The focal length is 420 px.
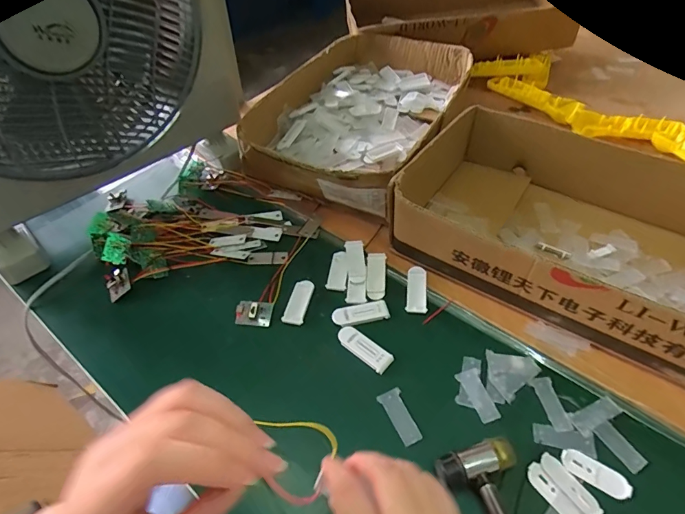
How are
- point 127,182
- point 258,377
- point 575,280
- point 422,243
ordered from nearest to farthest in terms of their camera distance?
point 575,280 → point 258,377 → point 422,243 → point 127,182

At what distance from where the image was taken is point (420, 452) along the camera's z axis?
0.349 meters

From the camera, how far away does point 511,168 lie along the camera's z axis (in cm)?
55.1

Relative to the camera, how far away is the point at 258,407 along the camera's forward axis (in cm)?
38.7

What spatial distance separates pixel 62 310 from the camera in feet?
1.528

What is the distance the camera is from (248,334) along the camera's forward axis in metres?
0.429

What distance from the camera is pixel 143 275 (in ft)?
1.524

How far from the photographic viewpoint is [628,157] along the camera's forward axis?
0.559 meters

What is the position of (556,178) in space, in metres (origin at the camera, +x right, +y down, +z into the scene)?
(0.276, -0.101, 0.542)

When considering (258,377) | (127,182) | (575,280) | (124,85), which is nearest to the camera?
(575,280)

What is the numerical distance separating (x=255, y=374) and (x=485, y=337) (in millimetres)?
227

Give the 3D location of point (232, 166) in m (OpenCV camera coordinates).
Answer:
(-0.156, -0.128, 0.597)

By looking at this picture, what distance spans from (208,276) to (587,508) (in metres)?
0.404

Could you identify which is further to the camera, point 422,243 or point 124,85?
point 124,85

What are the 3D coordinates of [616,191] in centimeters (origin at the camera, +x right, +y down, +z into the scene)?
(35.5, -8.5, 54.5)

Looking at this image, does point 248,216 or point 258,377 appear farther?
point 248,216

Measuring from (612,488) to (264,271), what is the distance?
0.369 meters

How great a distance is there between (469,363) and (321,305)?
157 mm

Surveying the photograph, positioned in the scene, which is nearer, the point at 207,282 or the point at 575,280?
the point at 575,280

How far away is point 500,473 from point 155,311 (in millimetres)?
378

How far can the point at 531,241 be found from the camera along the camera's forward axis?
1.591ft

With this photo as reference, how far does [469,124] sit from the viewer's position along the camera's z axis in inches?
20.84

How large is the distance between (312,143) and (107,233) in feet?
0.933
